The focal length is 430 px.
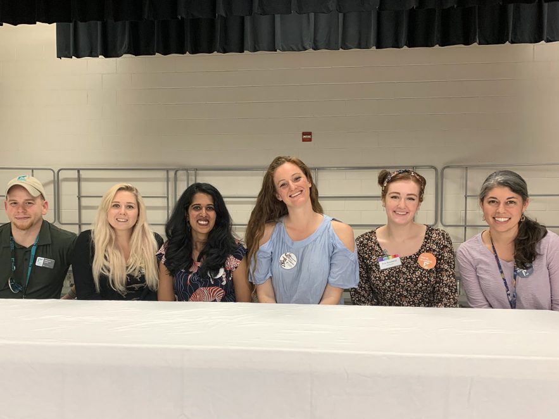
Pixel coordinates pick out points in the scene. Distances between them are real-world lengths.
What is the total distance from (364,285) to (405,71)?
3.20 m

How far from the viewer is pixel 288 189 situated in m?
1.82

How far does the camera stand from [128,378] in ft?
3.07

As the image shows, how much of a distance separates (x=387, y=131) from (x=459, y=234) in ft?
4.19

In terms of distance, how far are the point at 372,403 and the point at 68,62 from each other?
4.84 m

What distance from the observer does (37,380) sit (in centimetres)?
95

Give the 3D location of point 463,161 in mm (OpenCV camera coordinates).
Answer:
(1855, -489, 4444)

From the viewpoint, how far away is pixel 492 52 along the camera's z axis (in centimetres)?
437

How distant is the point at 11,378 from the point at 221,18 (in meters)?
3.44

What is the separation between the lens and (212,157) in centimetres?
460

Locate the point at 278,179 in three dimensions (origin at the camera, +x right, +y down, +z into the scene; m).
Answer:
(0.00, -0.13, 1.84)

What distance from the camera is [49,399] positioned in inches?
37.5

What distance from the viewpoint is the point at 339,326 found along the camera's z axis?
3.61 ft

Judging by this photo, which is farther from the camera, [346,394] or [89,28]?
[89,28]

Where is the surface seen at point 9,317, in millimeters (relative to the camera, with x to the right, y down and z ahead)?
(-736, 294, 1156)

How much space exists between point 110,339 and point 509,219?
1550 mm

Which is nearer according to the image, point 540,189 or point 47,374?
point 47,374

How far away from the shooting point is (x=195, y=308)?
4.19 ft

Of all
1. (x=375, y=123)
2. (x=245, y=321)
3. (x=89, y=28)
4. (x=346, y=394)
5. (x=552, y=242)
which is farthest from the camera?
(x=375, y=123)

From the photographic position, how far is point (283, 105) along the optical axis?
4544mm

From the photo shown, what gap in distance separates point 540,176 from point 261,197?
363 cm

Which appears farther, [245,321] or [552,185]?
[552,185]

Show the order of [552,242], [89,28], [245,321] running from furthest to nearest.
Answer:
[89,28]
[552,242]
[245,321]
